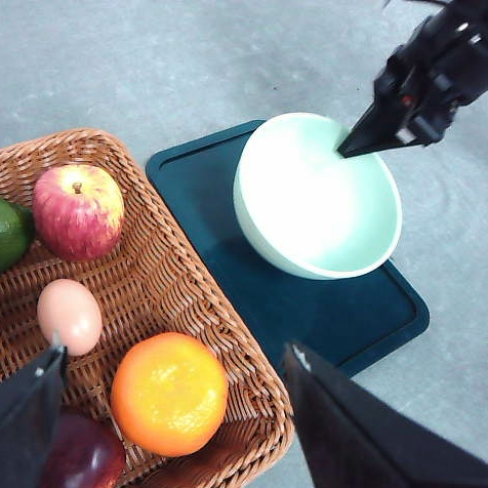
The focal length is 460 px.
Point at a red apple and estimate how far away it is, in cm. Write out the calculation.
Pixel: (77, 212)
Opposite edges: (78, 164), (78, 260)
Apparent size = 260 - 164 = 96 px
Actual size ≈ 7.6 cm
Depth = focal length × actual size / apparent size = 460 × 7.6 / 96 = 36.4 cm
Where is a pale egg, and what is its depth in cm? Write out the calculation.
Pixel: (70, 317)
Opposite edges: (39, 298), (100, 335)
Apparent size = √((100 - 39)² + (335 - 298)²) = 71 px
Actual size ≈ 5.2 cm
Depth = focal length × actual size / apparent size = 460 × 5.2 / 71 = 33.7 cm
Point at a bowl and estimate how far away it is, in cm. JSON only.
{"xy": [316, 200], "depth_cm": 43.7}
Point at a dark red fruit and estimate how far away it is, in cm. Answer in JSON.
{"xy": [86, 459], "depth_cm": 26.7}
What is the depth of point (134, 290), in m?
0.389
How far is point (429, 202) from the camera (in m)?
0.503
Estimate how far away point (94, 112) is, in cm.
50.1
